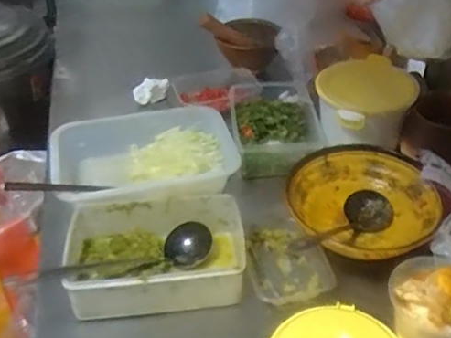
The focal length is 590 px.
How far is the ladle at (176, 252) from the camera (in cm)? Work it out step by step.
Edges: (14, 286), (206, 225)
Physical span ≈ 26.8 cm
Apparent span = sqrt((206 - 14)^2 + (286 - 225)^2) = 201 px
Distance from the camera = focal length * physical span / apparent span = 590 * 26.8 / 201 = 78.7 cm
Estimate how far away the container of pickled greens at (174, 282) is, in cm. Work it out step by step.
Edges: (64, 264), (245, 250)
Physical span ≈ 24.9 cm
Apparent span = sqrt((245 - 64)^2 + (264 - 250)^2) = 182 px
Distance from the camera = focal length * physical span / apparent span = 590 * 24.9 / 182 = 80.7 cm
